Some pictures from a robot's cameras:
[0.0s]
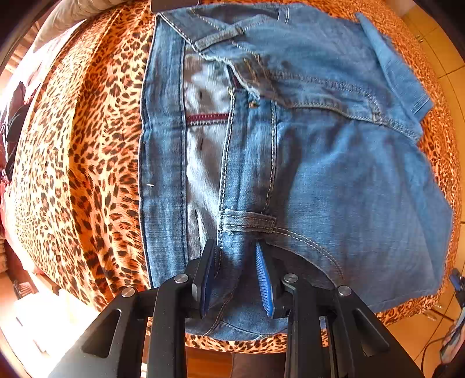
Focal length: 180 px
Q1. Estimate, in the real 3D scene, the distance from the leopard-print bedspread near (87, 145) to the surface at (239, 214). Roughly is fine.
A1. 13 centimeters

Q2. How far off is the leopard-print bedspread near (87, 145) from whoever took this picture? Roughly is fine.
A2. 10 centimeters

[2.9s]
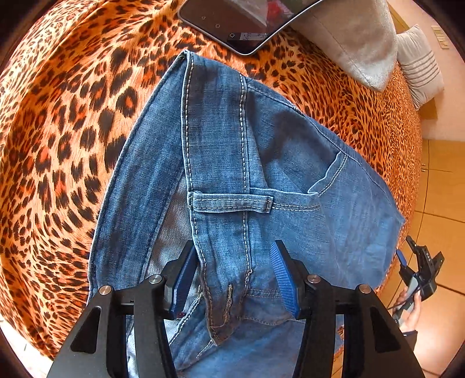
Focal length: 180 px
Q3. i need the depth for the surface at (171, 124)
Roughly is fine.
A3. 11 centimeters

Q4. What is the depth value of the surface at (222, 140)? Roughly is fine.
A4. 12 centimeters

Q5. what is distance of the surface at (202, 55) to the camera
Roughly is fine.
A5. 11 centimeters

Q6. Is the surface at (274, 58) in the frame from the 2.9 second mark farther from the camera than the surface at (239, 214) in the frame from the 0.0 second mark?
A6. yep

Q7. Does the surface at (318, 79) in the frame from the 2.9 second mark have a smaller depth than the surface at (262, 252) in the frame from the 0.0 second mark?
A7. nope

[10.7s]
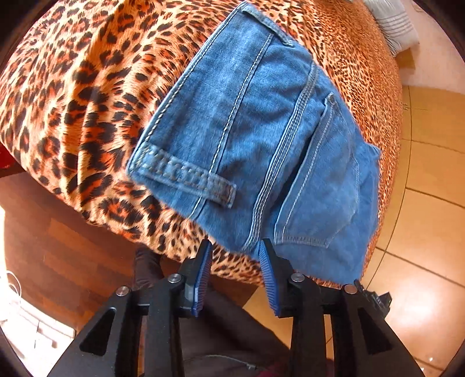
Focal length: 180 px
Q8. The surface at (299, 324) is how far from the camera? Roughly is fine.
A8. 5 centimeters

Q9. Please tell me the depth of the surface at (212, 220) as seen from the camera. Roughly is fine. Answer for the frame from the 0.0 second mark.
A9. 10 centimeters

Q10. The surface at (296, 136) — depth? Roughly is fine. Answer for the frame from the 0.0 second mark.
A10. 10 centimeters

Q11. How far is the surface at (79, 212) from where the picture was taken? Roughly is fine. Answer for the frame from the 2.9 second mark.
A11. 9 centimeters

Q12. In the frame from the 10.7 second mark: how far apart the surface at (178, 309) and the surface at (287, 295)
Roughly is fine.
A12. 5 centimeters

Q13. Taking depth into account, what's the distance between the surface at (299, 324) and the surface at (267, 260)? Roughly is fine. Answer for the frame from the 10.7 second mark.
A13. 5 centimeters

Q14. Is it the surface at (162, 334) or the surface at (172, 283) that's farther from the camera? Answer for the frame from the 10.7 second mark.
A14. the surface at (172, 283)

